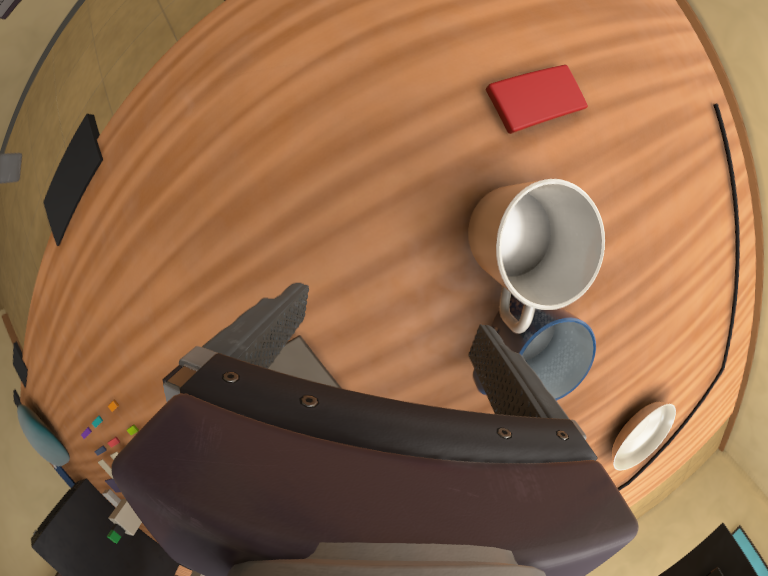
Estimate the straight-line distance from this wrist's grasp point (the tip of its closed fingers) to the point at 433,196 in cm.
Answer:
17.1

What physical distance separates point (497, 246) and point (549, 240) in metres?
0.139

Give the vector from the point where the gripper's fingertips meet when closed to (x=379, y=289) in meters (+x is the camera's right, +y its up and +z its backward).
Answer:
(-0.010, 0.020, -0.144)

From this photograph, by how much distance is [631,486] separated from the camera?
468 mm

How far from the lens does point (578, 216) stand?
0.757 feet

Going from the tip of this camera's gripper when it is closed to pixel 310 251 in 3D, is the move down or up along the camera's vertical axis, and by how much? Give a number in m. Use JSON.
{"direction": "up", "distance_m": 0.062}

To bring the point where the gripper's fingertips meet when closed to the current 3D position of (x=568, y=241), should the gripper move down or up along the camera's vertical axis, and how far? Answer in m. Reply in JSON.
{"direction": "up", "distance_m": 0.070}

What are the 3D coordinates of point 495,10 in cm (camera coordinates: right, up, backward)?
(13.6, 33.9, -22.6)

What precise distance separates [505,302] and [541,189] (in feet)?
0.406

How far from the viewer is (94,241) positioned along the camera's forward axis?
31.9cm

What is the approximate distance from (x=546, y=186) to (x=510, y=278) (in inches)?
4.54

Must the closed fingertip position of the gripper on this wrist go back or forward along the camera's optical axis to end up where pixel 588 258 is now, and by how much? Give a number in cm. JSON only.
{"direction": "forward", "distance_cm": 4.3}

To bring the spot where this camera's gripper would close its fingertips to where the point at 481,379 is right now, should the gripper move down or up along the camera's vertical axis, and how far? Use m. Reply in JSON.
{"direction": "down", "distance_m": 0.031}

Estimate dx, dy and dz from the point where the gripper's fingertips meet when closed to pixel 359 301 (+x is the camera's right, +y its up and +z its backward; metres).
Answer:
(-0.033, 0.006, -0.149)

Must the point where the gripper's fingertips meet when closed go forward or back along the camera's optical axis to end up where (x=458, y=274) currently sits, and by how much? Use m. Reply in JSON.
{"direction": "forward", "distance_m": 0.137}

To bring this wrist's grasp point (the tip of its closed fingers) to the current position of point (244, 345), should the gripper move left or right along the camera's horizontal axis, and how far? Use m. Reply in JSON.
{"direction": "left", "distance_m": 0.056}

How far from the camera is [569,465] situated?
0.054 metres

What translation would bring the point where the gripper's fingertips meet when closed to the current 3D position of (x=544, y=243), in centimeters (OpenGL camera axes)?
(18.0, 7.3, -11.7)

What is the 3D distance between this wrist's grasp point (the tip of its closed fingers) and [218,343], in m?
0.112

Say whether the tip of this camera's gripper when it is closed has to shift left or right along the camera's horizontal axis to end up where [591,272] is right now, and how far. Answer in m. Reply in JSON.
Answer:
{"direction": "right", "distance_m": 0.182}
